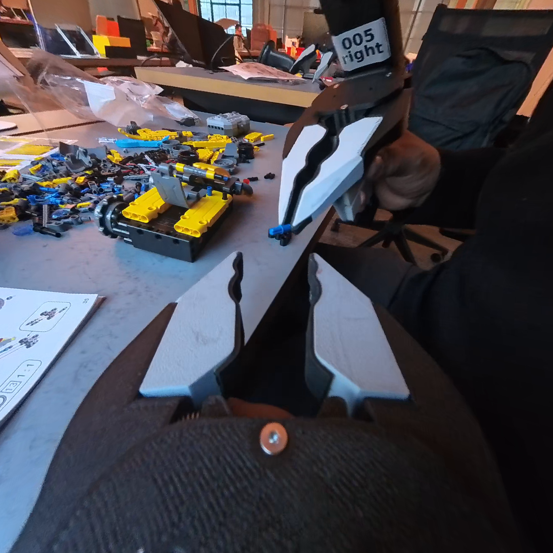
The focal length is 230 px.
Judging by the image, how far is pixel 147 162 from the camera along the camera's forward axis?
14.52 inches

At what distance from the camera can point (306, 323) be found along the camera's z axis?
0.187 meters

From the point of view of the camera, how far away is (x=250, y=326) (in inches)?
6.47

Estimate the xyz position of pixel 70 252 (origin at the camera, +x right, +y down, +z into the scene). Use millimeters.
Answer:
(-184, -21, 207)

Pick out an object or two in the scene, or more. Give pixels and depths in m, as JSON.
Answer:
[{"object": "partly built yellow-and-black model", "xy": [176, 215], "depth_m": 0.215}, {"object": "open instruction booklet", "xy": [39, 335], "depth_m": 0.146}, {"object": "small blue pin", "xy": [278, 229], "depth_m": 0.150}]

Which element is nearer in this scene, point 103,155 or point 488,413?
point 488,413

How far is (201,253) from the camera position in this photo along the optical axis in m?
0.218

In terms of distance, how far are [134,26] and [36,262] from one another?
4.803 metres

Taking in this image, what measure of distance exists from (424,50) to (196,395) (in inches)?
57.56

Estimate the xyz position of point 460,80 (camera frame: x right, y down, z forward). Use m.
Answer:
(0.633, -0.675, 0.798)

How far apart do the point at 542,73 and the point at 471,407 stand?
357.0 cm

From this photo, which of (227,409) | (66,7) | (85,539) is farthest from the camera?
(66,7)

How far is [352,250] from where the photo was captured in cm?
41.2

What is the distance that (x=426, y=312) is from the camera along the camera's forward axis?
0.699ft

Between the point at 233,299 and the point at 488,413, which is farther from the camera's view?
the point at 488,413

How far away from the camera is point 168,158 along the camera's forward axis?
0.386 metres

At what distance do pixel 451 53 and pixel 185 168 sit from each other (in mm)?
1275

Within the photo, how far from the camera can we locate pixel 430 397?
6.1 cm
